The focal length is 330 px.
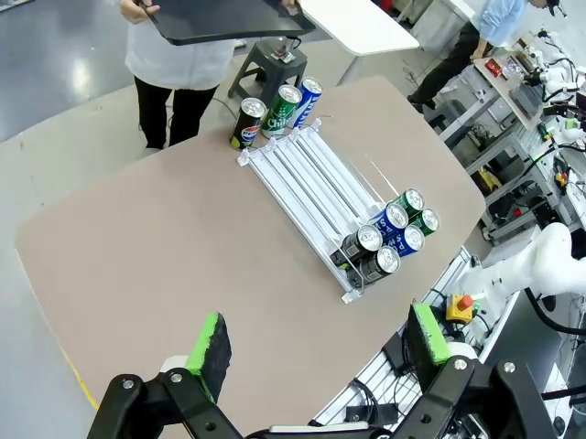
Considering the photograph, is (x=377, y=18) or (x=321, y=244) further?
(x=377, y=18)

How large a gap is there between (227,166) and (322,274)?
297mm

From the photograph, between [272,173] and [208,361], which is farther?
[272,173]

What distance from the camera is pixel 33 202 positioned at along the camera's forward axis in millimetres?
1238

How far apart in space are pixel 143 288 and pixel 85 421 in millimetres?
1012

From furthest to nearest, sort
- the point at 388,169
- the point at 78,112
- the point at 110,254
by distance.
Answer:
the point at 78,112
the point at 388,169
the point at 110,254

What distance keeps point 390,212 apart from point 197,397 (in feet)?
1.861

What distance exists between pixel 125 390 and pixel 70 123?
1.881 m

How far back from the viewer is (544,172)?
5.765 feet

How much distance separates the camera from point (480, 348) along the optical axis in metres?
0.912

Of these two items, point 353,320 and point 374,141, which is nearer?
point 353,320

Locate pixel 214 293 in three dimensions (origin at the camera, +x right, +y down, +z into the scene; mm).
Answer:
(-137, 125, 567)

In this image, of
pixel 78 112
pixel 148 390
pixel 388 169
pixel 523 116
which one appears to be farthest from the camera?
pixel 523 116

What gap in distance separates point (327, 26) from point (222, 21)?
0.651m

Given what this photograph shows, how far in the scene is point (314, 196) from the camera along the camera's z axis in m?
0.726

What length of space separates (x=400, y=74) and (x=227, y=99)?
184.6 cm

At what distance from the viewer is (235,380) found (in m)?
0.517

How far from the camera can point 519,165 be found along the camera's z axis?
7.321ft

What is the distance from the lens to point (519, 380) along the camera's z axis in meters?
0.079

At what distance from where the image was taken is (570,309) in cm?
243.4

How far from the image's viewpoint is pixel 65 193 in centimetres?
132.6

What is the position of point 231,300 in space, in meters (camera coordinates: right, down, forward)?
(-0.108, 0.139, 0.572)

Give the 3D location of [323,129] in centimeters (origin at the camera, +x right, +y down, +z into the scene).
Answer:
(8.1, -24.0, 83.2)
